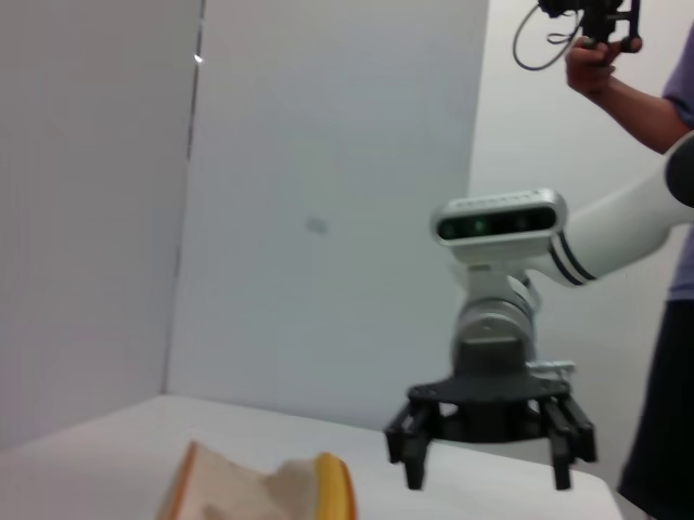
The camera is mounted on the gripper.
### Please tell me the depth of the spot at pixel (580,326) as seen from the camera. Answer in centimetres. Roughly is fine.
Approximately 161 centimetres.

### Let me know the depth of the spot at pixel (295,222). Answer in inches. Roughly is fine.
37 inches or so.

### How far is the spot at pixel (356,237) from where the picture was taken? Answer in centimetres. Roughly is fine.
Maybe 94 centimetres.

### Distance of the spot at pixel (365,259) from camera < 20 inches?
nope

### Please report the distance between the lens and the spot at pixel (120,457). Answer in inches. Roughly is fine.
It's about 27 inches away.

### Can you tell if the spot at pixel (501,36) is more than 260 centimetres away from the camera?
nope

